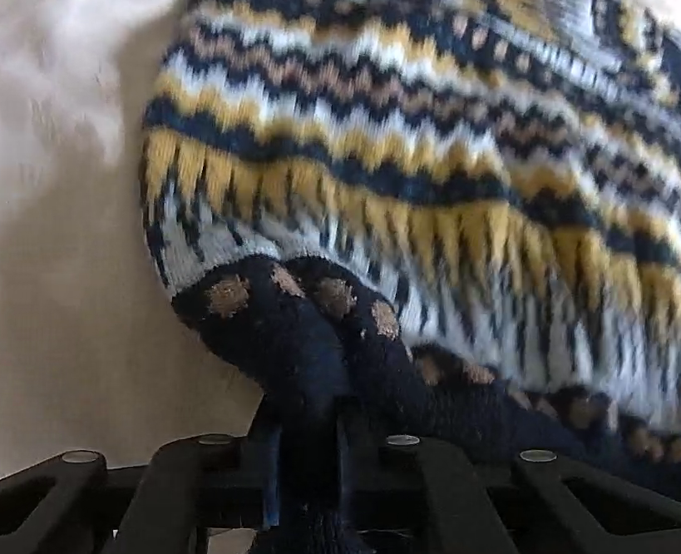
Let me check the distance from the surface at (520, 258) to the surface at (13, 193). Measured point to point, the surface at (520, 258) and the surface at (13, 193) are 19.9 cm apart.
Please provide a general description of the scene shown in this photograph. A patterned garment in navy, yellow, pale blue and brown lies across a cream-coloured surface. At the bottom of the view, the black jaws of a gripper are positioned around a bunched portion of its dark edge.
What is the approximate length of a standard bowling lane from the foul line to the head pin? A standard bowling lane measures approximately 18.3 metres, or 60 feet, from the foul line to the head pin.
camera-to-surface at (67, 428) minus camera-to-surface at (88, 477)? The depth of the surface at (67, 428) exceeds that of the surface at (88, 477) by 8.0 cm.
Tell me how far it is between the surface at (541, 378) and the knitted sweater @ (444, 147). In the real scene, the surface at (541, 378) and the knitted sweater @ (444, 147) are separated by 11.5 cm, point to point.
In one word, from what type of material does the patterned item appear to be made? Knit
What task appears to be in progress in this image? The gripper appears to be grasping the fabric item by its edge in order to handle it.
